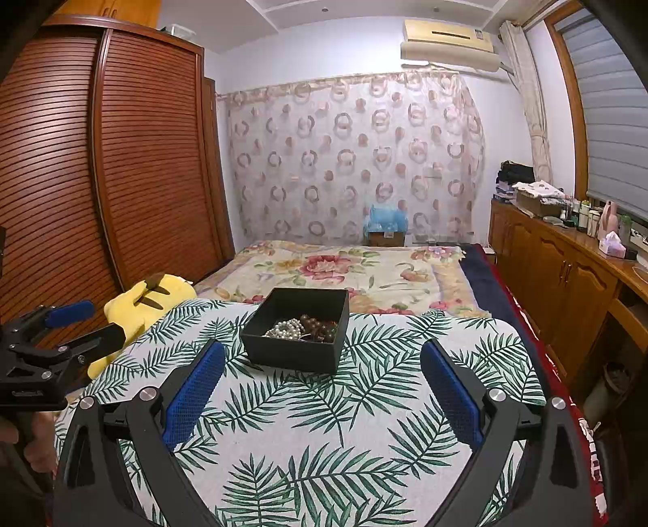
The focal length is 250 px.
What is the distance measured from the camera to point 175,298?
2.359ft

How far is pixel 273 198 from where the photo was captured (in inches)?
87.27

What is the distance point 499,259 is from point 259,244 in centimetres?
189.0

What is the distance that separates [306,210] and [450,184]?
1296mm

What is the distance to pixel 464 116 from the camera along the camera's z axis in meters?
1.532

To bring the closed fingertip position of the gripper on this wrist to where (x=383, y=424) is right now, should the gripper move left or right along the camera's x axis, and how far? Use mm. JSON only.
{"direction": "right", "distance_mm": 65}

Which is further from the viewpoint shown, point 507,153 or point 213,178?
point 507,153

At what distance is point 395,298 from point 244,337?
2.520 ft

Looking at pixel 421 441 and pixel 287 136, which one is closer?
pixel 421 441

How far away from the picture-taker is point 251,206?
2.295m

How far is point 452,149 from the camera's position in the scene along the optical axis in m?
1.680

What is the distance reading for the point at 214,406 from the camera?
0.264 metres

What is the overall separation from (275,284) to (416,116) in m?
1.749

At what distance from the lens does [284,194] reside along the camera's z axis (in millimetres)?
2184

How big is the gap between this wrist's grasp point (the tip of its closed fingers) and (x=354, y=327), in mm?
270

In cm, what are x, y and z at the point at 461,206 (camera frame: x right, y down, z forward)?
(118.6, -57.1, 185.5)

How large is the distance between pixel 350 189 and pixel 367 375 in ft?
6.456

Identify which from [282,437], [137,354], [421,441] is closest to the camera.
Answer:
[421,441]

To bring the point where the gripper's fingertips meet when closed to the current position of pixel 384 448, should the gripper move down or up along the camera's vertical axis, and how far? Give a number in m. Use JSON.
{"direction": "down", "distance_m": 0.141}

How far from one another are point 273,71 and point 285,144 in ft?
2.565

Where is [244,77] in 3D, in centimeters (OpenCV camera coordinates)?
(-75.4, -189.3, 177.4)

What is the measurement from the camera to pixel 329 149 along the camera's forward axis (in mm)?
1946

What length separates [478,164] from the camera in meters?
1.671

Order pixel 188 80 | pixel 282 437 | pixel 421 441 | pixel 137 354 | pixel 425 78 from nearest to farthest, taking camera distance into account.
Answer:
pixel 421 441
pixel 282 437
pixel 137 354
pixel 188 80
pixel 425 78

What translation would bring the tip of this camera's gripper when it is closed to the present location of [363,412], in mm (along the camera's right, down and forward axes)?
(45, 120, 120)

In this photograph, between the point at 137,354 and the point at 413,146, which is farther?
the point at 413,146

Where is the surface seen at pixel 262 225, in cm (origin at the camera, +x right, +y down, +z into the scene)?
(-59.1, -47.2, 236.0)
